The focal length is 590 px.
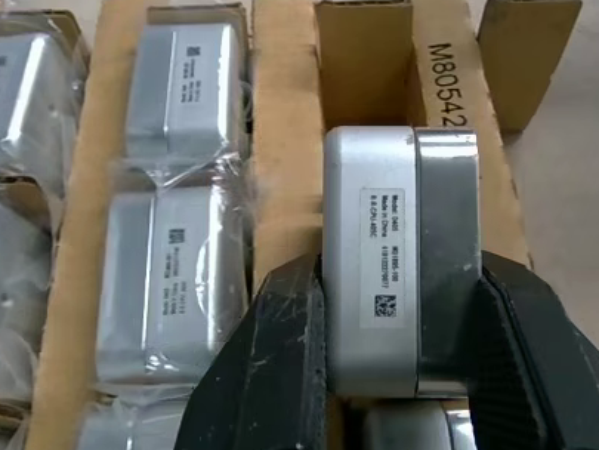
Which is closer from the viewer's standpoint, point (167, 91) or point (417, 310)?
point (417, 310)

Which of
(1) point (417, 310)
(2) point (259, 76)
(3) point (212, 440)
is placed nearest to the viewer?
(3) point (212, 440)

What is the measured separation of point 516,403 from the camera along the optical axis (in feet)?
0.211

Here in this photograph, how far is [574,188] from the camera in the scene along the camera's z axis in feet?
0.552

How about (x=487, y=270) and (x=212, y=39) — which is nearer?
(x=487, y=270)

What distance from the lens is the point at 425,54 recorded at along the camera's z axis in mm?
151

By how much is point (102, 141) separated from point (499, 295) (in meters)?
0.104

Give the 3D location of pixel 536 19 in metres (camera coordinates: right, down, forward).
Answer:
(0.061, -0.053, 0.146)

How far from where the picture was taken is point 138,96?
13.4cm

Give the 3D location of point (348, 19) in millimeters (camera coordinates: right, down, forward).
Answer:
(13, -53, 151)

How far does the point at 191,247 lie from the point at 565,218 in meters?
0.109

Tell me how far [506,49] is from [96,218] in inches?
4.47

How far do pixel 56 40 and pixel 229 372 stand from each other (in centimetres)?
11.8

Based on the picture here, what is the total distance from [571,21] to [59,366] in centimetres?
14.4

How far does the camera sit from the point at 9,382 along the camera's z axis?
0.114m

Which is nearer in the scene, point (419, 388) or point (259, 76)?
point (419, 388)

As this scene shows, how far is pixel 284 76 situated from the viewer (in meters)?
0.149

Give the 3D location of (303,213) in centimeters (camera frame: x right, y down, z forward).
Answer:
(0.1, -0.2, 13.0)

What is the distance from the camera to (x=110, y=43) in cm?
15.8

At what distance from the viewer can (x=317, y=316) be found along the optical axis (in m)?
0.079

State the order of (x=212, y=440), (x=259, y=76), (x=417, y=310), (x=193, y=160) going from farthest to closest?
(x=259, y=76), (x=193, y=160), (x=417, y=310), (x=212, y=440)

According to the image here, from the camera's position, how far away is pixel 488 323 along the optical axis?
0.077 metres

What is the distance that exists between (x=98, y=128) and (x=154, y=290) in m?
0.055
